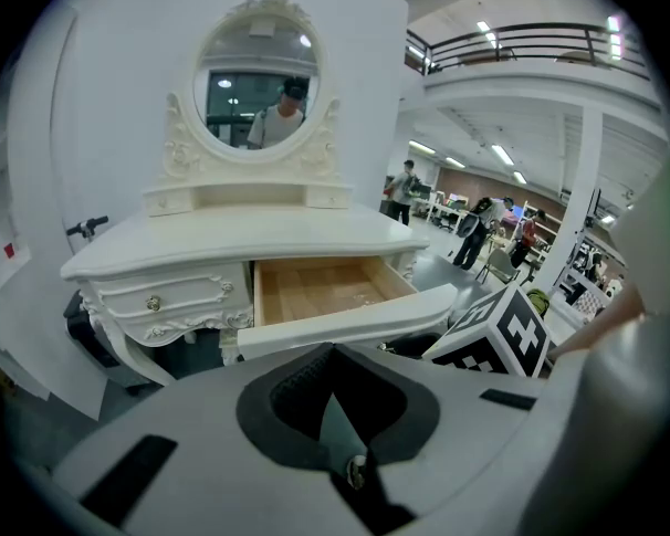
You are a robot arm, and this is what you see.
Estimate, in the real 3D scene, the distance from the spot at pixel 201,213 to the spot at pixel 406,119. Report lengths in cm.
roughly 472.6 cm
The spot at pixel 281,303 further away than the spot at pixel 406,119? Reply YES or NO.
NO
The spot at pixel 356,209 is it farther from camera than the spot at pixel 236,279? Reply YES or NO.
YES
Estimate the camera's range to the spot at pixel 357,105. Report lengths in cm.
roughly 51.3 cm
How far is the spot at pixel 281,303 located from the spot at pixel 242,168? Report lengths in cm.
roughly 48.6 cm
Checking: how far is the spot at pixel 201,213 from my camera right now? Report lengths in cm.
roughly 40.1 cm
Q: distance between the spot at pixel 357,105 and the spot at pixel 236,279? Report lengths in cm.
roughly 77.9 cm
